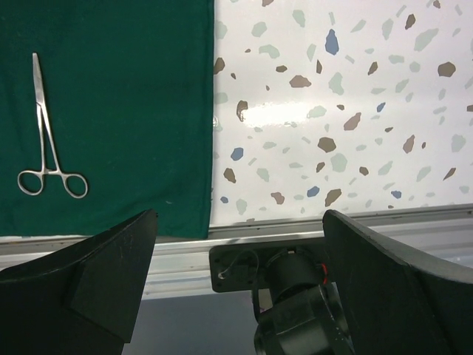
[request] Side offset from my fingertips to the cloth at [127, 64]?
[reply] 0.101 m to the left
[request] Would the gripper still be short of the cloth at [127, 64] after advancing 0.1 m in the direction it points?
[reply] yes
